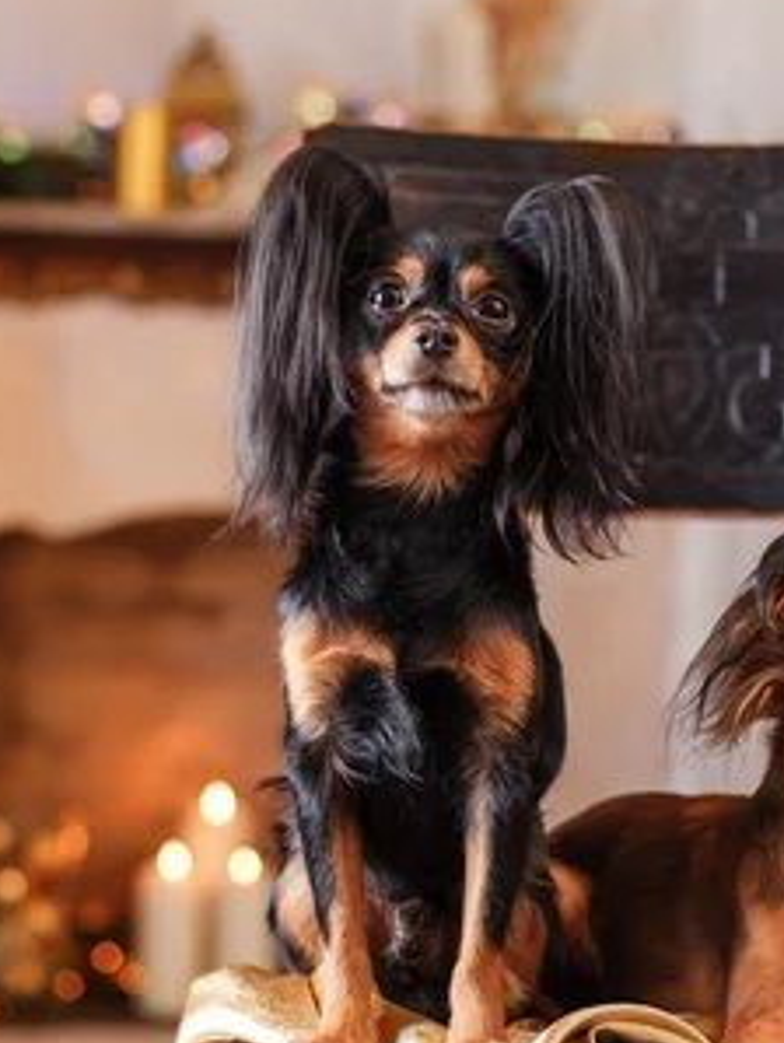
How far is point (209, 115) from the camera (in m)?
3.008
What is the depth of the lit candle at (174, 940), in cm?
309.4
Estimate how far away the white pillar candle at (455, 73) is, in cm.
307.6
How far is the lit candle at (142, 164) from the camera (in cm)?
298.4
